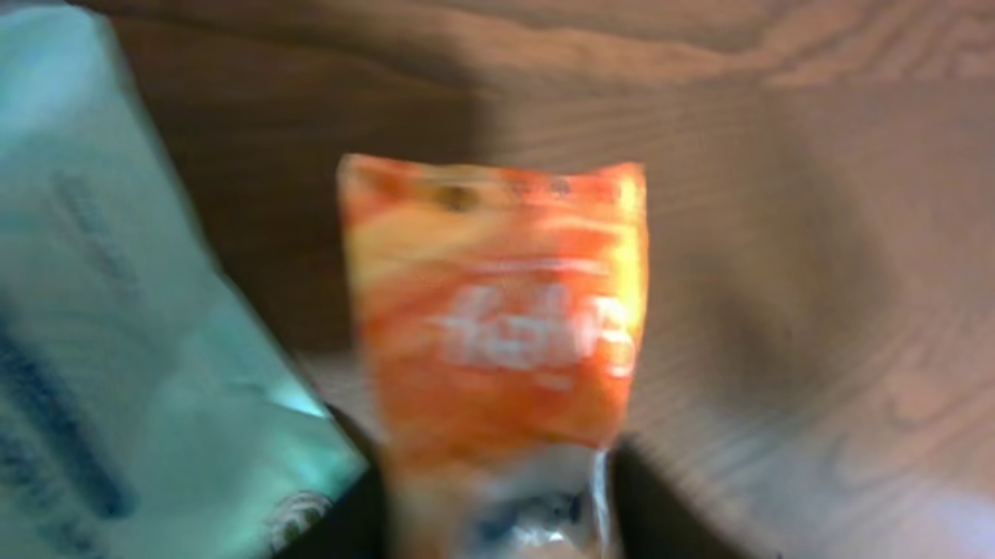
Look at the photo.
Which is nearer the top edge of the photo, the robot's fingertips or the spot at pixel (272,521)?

The robot's fingertips.

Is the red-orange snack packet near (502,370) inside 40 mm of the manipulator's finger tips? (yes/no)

Yes.

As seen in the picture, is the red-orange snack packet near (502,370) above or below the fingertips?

Above.

